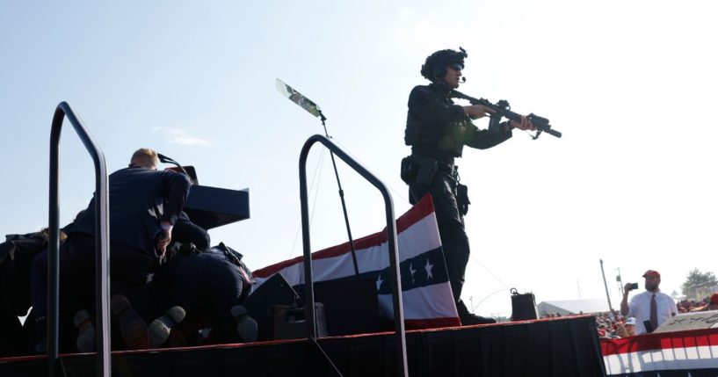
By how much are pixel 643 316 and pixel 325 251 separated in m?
5.38

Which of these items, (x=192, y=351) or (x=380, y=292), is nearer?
(x=192, y=351)

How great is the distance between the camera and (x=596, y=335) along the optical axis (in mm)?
4391

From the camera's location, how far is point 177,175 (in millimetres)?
3650

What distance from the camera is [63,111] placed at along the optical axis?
236 centimetres

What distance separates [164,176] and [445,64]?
8.65 ft

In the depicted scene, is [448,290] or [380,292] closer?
[448,290]

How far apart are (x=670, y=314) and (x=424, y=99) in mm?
6260

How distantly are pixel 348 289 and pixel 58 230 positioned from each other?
1919 millimetres

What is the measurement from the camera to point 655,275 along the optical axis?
9656 millimetres

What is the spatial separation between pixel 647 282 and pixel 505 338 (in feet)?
22.3

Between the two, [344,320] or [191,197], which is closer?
[344,320]

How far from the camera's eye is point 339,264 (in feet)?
21.8

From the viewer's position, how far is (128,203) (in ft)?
11.5

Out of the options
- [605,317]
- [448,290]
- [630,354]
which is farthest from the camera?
[605,317]

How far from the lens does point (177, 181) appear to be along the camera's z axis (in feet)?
11.9

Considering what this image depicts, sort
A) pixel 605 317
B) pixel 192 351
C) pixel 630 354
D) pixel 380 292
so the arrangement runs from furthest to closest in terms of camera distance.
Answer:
1. pixel 605 317
2. pixel 630 354
3. pixel 380 292
4. pixel 192 351

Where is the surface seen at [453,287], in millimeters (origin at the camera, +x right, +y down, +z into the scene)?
(685, 716, 4965)

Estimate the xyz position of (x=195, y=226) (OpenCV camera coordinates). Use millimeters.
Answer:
(-995, 230, 4191)

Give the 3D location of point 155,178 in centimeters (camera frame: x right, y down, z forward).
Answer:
(-109, -5, 369)

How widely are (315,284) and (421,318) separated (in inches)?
46.3

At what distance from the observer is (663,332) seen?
727 centimetres

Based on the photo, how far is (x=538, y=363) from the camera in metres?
3.95
